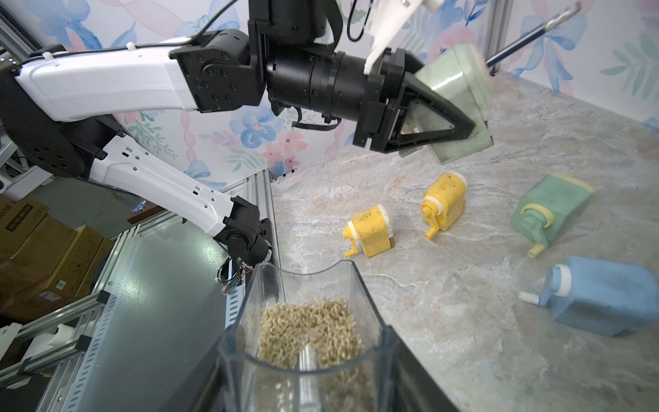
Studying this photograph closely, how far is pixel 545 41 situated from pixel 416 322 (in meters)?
0.669

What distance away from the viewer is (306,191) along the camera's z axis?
624 millimetres

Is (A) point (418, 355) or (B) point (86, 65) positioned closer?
(B) point (86, 65)

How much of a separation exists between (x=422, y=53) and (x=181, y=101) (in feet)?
2.128

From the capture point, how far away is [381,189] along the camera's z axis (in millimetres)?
538

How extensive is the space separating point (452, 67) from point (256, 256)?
0.429 meters

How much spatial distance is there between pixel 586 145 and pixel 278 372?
0.647 meters

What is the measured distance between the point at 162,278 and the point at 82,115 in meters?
0.452

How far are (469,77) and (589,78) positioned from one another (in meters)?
0.559

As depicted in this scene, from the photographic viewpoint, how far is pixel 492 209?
1.365ft

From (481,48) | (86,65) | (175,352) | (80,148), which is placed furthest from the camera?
(481,48)

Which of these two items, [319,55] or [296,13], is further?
[319,55]

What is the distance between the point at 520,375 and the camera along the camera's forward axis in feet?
0.925

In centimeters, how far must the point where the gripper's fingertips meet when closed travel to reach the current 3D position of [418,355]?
31.1

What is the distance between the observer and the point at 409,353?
7.6cm

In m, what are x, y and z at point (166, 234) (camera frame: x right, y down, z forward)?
(-0.463, 0.081, 0.722)

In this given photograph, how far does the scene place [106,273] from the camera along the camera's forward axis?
2.315 feet

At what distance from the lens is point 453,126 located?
211 millimetres

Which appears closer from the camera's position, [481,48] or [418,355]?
[418,355]

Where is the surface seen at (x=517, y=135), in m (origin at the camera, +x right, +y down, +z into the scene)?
(0.436, -0.142, 0.495)

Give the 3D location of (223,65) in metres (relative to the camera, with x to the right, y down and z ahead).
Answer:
(-0.087, -0.124, 0.219)

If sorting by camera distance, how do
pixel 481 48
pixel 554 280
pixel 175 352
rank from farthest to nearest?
pixel 481 48, pixel 175 352, pixel 554 280

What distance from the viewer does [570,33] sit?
1.592ft

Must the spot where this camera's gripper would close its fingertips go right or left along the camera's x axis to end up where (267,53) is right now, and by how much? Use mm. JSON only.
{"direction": "left", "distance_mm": 46}

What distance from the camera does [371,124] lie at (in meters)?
0.211

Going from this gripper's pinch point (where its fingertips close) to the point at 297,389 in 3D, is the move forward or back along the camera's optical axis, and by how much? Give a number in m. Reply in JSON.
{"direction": "back", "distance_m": 0.029}

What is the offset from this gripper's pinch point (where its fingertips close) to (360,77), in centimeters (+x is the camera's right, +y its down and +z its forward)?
(4.0, -15.9, 11.3)
